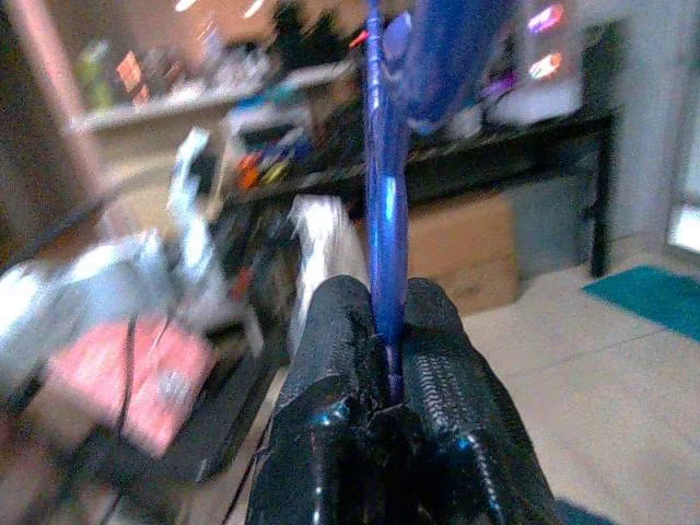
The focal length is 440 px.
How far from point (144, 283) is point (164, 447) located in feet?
2.12

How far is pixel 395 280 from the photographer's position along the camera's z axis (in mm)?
74

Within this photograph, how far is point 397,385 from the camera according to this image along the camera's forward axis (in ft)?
0.23

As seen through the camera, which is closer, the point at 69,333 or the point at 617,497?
the point at 69,333

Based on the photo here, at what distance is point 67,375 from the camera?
2.666ft

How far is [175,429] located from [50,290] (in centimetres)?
64.9

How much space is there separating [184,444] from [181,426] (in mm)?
49

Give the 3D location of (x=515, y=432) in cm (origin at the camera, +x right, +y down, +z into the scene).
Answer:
(2.3, 2.4, 6.0)

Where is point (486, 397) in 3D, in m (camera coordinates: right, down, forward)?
(0.019, 0.020, 0.062)

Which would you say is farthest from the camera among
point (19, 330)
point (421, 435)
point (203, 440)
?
point (203, 440)

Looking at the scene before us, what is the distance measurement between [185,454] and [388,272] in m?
0.91

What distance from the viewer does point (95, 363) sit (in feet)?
2.71

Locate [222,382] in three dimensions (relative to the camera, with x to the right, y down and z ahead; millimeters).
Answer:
(-285, 276, 970)

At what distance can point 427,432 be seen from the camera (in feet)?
0.20

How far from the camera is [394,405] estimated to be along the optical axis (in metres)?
0.07

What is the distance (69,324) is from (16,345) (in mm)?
35

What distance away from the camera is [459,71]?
0.199 ft

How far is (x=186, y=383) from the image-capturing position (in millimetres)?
925

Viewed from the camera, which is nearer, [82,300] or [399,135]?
[399,135]

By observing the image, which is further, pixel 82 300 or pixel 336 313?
pixel 82 300

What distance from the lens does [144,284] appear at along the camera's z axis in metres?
0.36

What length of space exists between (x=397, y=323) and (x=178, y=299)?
333 mm

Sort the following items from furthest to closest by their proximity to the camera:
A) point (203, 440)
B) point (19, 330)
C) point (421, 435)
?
point (203, 440) > point (19, 330) > point (421, 435)
